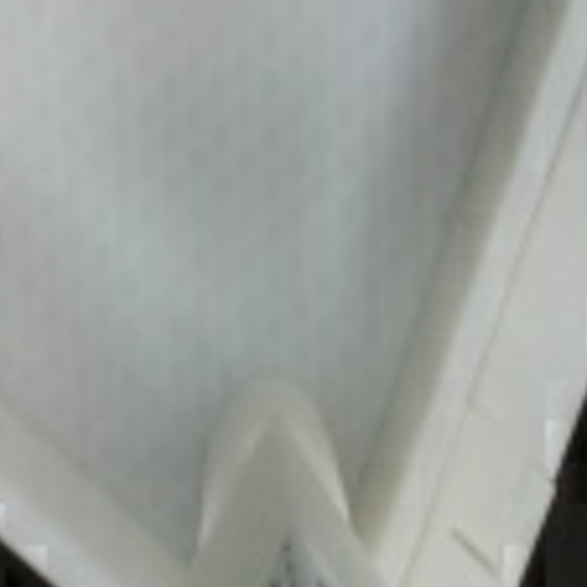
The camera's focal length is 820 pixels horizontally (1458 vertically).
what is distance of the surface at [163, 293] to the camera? 0.194 meters
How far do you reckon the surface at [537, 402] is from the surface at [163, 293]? 0.086 meters
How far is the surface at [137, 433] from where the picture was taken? 0.197 meters
